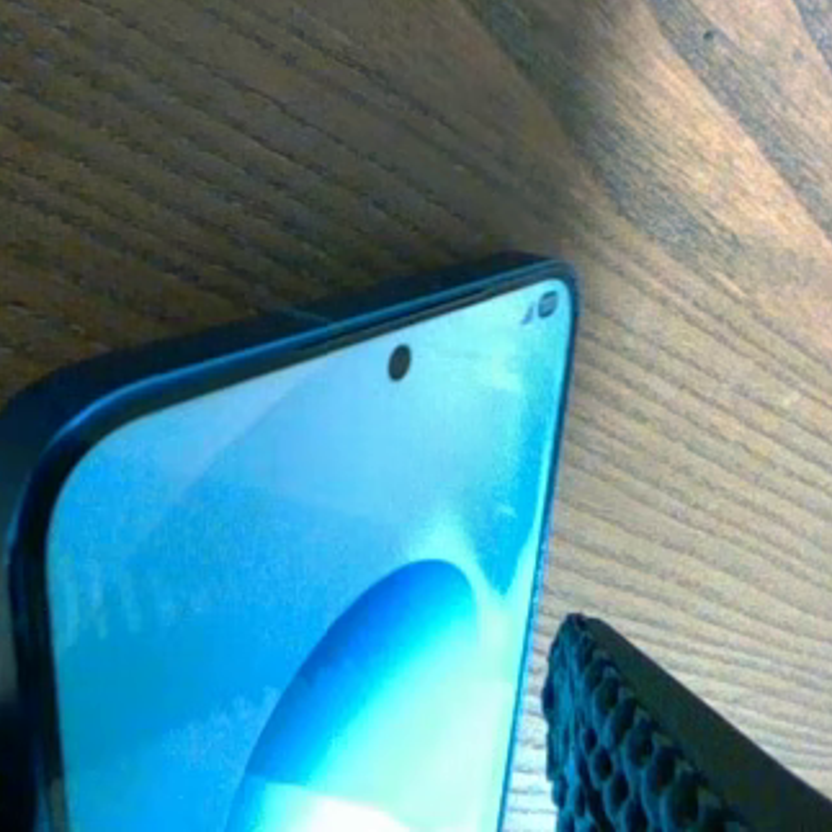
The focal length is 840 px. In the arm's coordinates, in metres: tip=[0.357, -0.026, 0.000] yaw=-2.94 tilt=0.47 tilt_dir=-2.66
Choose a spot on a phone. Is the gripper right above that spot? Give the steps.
Phone: at (256, 495)
Going straight down, the gripper lands at: (326, 664)
Error right in the picture ≈ -0.011 m
Error up in the picture ≈ 0.028 m
Picture right, in the arm's axes = (cos(yaw), sin(yaw)) = (cos(-2.94), sin(-2.94)) = (-0.980, -0.200)
Picture up, in the arm's axes = (-sin(yaw), cos(yaw)) = (0.200, -0.980)
Move = error right · picture right + error up · picture up = -0.011 · (-0.980, -0.200) + 0.028 · (0.200, -0.980) = (0.016, -0.025) m
Goal = tip + move = (0.357, -0.026) + (0.016, -0.025) = (0.373, -0.051) m
Length of the move = √(0.016² + (-0.025)²) = 0.030 m
Lined up (within 0.02 m)? 0.030 ≥ 0.02, so no
